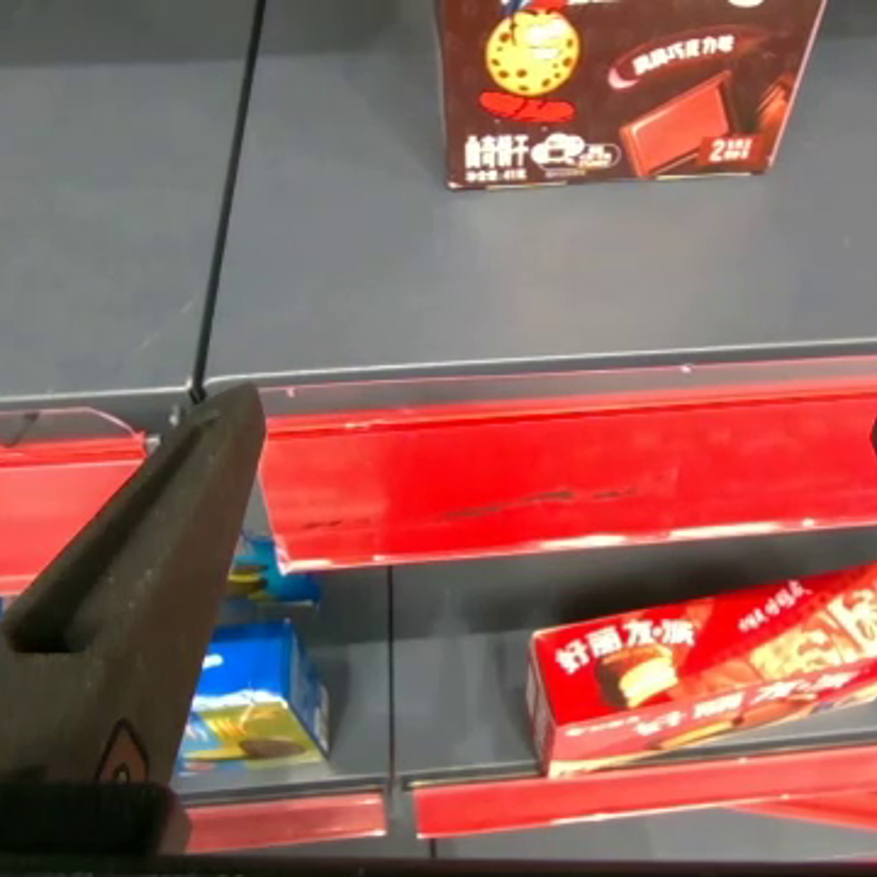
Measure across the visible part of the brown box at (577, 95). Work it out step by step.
Physical size ~ 8.9 cm
Opposite edges: (442, 95), (797, 95)
Size in pixels = 797 - 442 = 355 px
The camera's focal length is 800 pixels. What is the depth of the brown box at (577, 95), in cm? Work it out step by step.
Depth = focal length * physical size / size in pixels = 800 * 8.9 / 355 = 20.1 cm
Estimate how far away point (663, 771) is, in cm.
50.8
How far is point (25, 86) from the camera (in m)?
0.236
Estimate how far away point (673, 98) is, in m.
0.197
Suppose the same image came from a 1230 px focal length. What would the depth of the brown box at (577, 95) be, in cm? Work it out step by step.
Depth = focal length * physical size / size in pixels = 1230 * 8.9 / 355 = 30.8 cm
